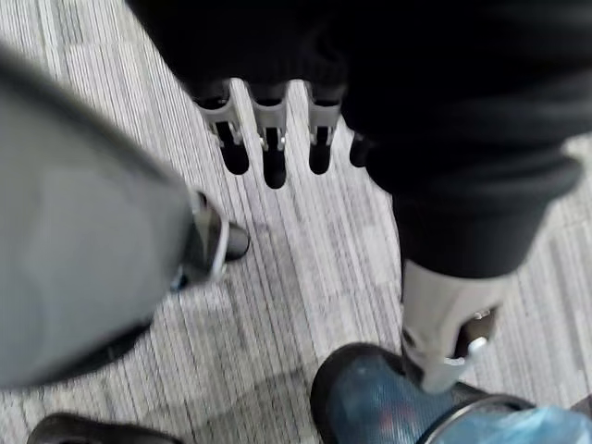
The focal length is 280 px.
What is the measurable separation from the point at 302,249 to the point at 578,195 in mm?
703

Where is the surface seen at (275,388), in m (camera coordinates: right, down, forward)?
(-0.045, 0.244, 0.428)

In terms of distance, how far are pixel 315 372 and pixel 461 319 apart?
0.440m

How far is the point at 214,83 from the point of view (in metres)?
0.090

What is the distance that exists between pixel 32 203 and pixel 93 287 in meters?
0.031

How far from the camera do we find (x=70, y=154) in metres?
0.077

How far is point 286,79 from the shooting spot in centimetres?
7.2

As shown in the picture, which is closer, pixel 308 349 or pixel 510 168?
pixel 510 168

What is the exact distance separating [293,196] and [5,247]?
0.410 meters

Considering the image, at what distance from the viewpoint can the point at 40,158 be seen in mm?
70

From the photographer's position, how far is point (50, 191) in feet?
0.236

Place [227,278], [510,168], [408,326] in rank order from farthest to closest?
[227,278] → [408,326] → [510,168]

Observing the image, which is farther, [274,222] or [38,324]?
[274,222]

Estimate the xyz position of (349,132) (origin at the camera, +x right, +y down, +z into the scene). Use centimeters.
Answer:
(8.2, -17.8, 51.1)

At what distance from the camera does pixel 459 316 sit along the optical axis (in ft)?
0.202

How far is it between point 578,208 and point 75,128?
3.041 feet

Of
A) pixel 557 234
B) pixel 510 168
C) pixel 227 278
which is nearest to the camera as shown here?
pixel 510 168

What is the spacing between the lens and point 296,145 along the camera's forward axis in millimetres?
478

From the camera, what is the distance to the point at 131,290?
10.3 centimetres

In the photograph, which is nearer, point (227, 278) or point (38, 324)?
point (38, 324)

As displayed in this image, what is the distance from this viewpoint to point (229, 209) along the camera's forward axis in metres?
0.431

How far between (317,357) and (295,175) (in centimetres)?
30.1

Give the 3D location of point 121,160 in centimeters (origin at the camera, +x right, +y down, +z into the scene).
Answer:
(-6.2, -2.4, 9.5)
